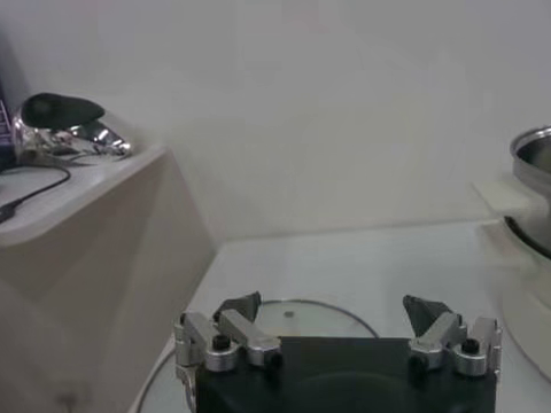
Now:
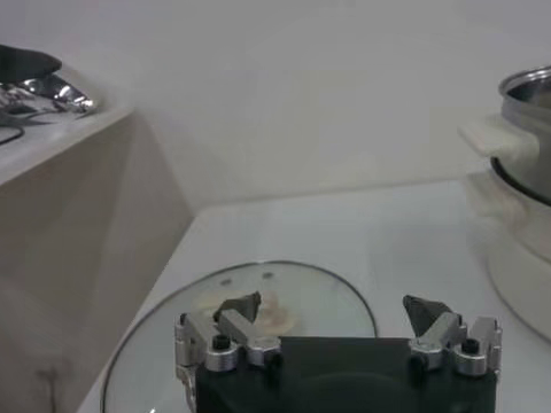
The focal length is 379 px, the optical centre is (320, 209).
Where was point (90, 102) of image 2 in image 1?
[127, 146]
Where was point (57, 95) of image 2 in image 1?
[97, 138]
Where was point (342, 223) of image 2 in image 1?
[360, 262]
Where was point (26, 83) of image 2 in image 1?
[73, 128]
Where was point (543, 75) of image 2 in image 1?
out of view
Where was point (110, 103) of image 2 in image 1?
[145, 145]
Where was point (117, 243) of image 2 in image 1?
[142, 274]
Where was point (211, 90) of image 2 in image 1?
[238, 134]
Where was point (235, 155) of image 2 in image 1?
[258, 194]
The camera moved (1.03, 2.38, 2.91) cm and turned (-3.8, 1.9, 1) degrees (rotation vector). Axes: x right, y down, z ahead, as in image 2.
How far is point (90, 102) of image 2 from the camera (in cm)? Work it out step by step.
In image 1: (127, 146)
Lens distortion: small
Corrected for the turn = (127, 146) rotated by (3.8, -1.9, -1) degrees = (107, 122)
Parallax in y = 122 - 102 = 20 px
Pixels from centre = 122 - 209 = -87 px
Depth = (focal length * move down - pixels from centre * move ahead) / parallax = (379 * 2.38 - (-87) * 2.91) / 20 = (902.02 - (-253.17)) / 20 = 1155.19 / 20 = 57.8 cm
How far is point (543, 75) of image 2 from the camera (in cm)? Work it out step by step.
In image 1: out of view, so can't triangulate
Depth by eye: about 41.0 cm
